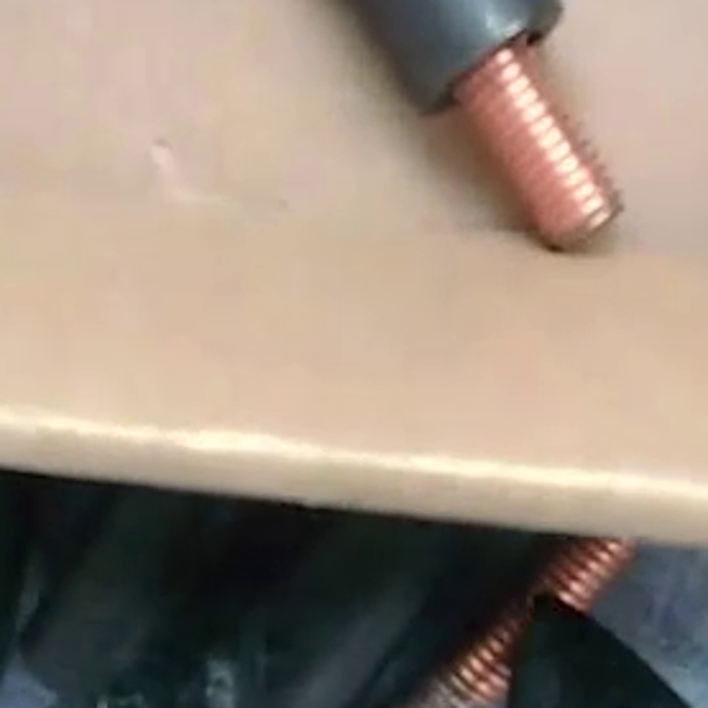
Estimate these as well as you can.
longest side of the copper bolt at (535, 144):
2cm.
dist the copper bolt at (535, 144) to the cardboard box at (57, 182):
5cm.
